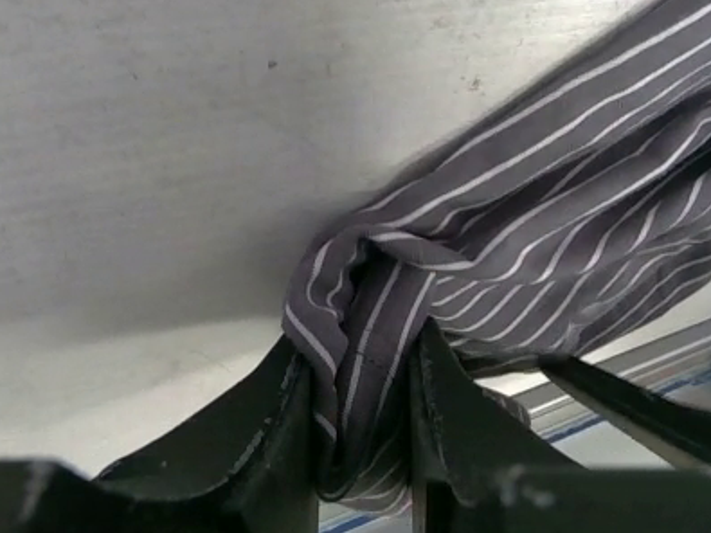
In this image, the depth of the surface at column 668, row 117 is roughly 5in.
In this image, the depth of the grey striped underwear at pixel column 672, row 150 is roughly 5in.
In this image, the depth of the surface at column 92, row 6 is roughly 3in.
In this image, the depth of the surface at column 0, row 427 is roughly 6in.
